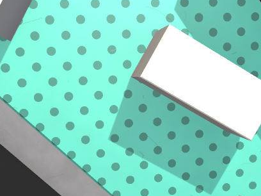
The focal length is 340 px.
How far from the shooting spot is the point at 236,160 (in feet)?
0.970

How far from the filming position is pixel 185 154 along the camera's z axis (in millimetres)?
288

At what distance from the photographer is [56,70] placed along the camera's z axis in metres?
0.266

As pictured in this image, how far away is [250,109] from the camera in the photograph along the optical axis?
249mm

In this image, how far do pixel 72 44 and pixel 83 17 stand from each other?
23 millimetres

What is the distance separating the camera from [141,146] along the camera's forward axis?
28.2cm

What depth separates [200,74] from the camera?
0.792ft

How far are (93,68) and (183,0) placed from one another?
0.296ft

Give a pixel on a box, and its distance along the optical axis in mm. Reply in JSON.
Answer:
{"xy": [204, 83], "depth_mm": 242}

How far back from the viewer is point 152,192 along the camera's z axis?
0.286 meters

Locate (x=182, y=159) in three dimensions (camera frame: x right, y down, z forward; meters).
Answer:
(0.044, 0.052, 0.288)

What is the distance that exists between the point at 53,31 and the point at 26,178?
61.8cm

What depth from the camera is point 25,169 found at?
841 millimetres

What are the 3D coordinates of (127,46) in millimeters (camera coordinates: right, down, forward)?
(-2, -41, 274)
